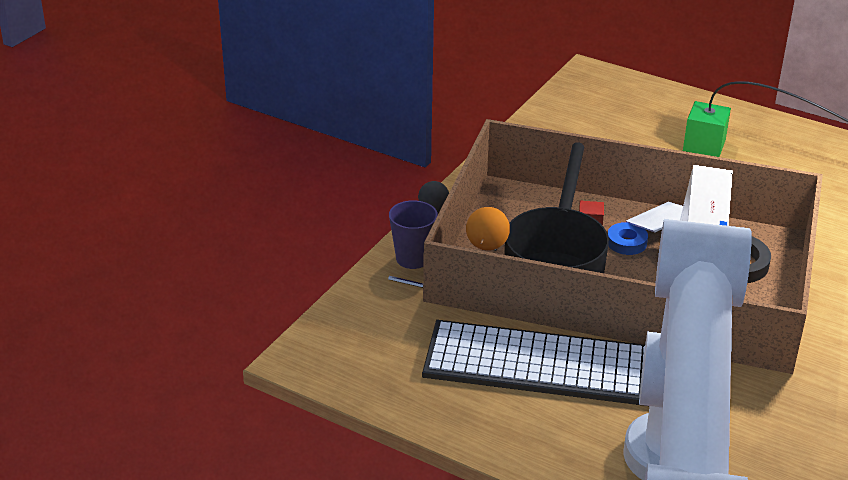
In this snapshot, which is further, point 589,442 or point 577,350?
point 577,350

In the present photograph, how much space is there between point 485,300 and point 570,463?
35.6 centimetres

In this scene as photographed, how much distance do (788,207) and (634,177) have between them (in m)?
0.274

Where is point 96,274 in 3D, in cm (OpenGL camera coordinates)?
(-85.9, -9.0, -360.5)

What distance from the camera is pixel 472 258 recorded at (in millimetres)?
2188

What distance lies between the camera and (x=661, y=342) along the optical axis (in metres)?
1.846

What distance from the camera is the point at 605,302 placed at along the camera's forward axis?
2.161m

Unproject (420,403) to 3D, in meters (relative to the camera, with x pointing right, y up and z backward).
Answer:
(-0.005, -0.246, -2.072)

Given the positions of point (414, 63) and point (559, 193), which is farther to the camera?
point (414, 63)

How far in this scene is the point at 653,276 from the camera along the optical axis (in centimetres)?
232.7

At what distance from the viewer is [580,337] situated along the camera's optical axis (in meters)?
2.179

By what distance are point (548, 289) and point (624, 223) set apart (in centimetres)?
30.4

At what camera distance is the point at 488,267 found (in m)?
2.189

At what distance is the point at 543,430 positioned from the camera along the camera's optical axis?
202.9 cm

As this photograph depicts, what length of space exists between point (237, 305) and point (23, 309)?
0.540 m

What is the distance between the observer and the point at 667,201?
8.162 ft

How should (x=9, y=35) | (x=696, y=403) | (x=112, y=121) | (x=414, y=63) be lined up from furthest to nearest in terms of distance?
(x=9, y=35)
(x=112, y=121)
(x=414, y=63)
(x=696, y=403)
